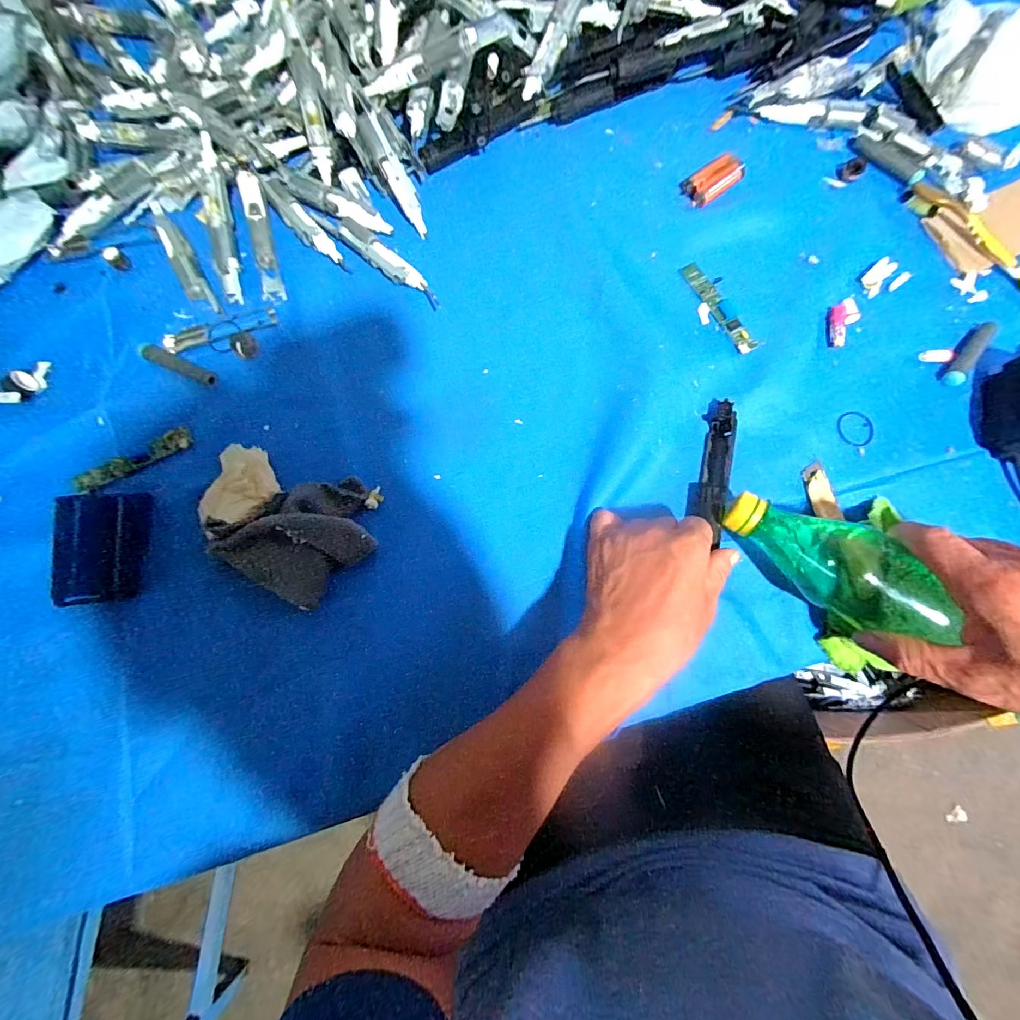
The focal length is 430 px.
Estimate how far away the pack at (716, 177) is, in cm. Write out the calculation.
Endpoints: (687, 198), (740, 160)
Real span ≈ 6.0 cm
Apparent span = √((740 − 687)² + (198 − 160)²) = 65 px
Depth = focal length × real span / apparent span = 430 × 6.0 / 65 = 39.7 cm
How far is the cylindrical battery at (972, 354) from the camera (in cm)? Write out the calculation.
Endpoints: (989, 322), (950, 385)
Real span ≈ 6.3 cm
Apparent span = √((989 − 950)² + (385 − 322)²) = 74 px
Depth = focal length × real span / apparent span = 430 × 6.3 / 74 = 36.6 cm
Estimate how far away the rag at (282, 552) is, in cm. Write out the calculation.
Endpoints: (207, 544), (377, 544)
Real span ≈ 12.4 cm
Apparent span = 377 − 207 = 170 px
Depth = focal length × real span / apparent span = 430 × 12.4 / 170 = 31.4 cm
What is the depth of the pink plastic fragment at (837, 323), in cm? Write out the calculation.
Endpoints: (837, 303), (837, 348)
Real span ≈ 3.8 cm
Apparent span = 348 − 303 = 45 px
Depth = focal length × real span / apparent span = 430 × 3.8 / 45 = 36.3 cm
